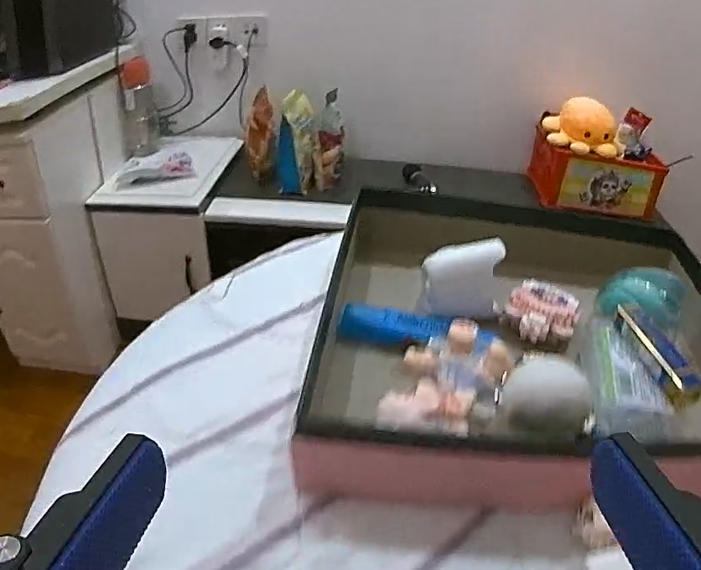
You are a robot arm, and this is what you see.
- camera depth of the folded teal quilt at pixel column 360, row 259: Can't see any folded teal quilt.
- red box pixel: column 598, row 163
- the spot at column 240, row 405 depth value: 0.289 m.
